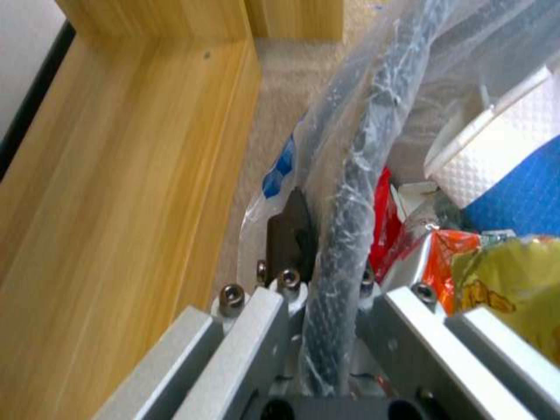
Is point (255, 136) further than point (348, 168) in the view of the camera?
Yes

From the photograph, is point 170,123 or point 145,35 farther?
point 145,35

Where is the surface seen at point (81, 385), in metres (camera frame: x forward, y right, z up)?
(0.343, -0.239, -0.158)

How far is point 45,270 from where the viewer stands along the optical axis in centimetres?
40.6

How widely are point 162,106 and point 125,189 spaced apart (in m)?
0.122

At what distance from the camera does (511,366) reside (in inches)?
2.72

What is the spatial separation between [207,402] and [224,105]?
1.408 ft

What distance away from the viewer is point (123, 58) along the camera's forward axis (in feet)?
1.762

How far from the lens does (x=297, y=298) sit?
101 millimetres

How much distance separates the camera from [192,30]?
507 millimetres

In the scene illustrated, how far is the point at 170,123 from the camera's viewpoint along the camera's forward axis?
46.0cm

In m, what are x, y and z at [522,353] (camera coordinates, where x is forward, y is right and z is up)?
(0.071, 0.062, -0.027)

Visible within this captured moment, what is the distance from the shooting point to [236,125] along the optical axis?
48.3 cm

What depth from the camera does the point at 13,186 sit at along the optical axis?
1.566ft

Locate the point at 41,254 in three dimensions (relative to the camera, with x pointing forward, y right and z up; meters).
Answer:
(0.417, -0.349, -0.047)

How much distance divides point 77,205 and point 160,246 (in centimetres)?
16.2

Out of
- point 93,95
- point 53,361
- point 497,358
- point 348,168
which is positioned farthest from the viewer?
point 93,95

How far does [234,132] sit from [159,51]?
0.194 m

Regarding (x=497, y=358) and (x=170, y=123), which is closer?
(x=497, y=358)

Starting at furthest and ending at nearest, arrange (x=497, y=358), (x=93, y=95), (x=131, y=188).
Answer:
(x=93, y=95), (x=131, y=188), (x=497, y=358)

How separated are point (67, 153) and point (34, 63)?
0.293m

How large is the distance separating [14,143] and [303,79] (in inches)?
23.39

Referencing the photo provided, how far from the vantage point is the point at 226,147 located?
1.506 feet
